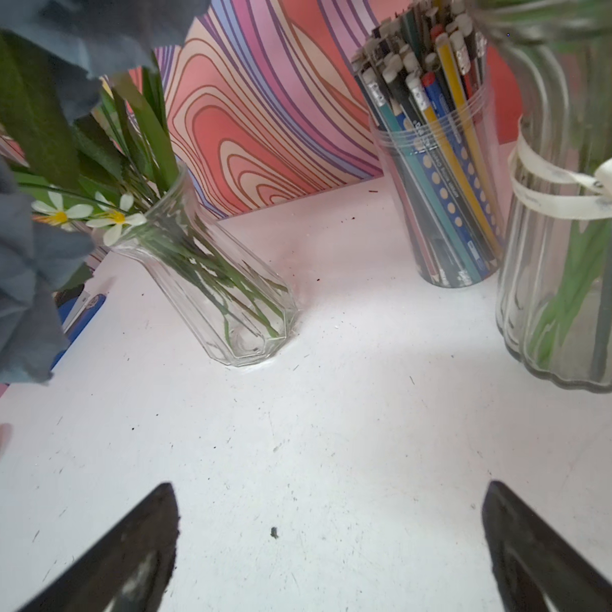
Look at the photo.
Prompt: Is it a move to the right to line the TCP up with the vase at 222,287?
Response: no

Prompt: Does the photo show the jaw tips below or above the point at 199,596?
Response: Above.

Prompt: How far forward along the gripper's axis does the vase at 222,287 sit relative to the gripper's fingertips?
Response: 23 cm.

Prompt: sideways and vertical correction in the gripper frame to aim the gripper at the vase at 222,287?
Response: Left 10 cm; down 4 cm.

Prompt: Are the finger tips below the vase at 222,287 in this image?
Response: Yes.

